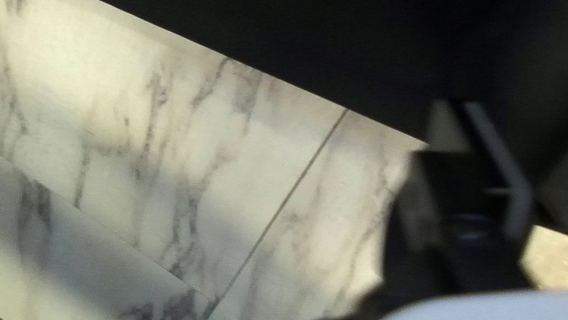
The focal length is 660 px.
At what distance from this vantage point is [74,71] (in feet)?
1.14

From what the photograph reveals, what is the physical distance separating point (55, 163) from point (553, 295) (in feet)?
1.16

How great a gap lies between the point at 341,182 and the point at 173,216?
107mm

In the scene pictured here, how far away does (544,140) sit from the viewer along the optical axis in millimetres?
222

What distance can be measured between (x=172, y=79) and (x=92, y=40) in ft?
0.16

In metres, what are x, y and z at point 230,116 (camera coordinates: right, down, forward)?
(-0.027, -0.022, 0.326)

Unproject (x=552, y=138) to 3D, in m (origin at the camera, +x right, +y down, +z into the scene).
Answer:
(0.088, -0.007, 0.221)

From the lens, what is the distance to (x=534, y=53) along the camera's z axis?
0.21 meters

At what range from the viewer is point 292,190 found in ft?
1.10

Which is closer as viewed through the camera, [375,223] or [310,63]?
[310,63]

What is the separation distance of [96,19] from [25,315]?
259mm

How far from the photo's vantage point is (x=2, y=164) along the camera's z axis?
407 millimetres

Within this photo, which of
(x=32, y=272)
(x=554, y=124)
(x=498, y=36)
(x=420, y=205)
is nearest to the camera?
(x=420, y=205)

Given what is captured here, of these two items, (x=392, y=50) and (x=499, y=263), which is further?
(x=392, y=50)

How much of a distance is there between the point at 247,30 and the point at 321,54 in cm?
3.5

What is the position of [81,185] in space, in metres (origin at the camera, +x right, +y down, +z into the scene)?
(-0.122, 0.016, 0.391)

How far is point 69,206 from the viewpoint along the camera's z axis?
0.40 m

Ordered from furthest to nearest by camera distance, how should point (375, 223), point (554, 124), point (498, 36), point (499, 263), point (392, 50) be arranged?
1. point (375, 223)
2. point (392, 50)
3. point (498, 36)
4. point (554, 124)
5. point (499, 263)

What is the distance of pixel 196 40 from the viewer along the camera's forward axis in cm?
30.3

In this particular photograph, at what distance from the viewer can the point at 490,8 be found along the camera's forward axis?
9.82 inches

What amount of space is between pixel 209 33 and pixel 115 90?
7.6 centimetres

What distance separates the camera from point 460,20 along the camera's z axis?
257 millimetres
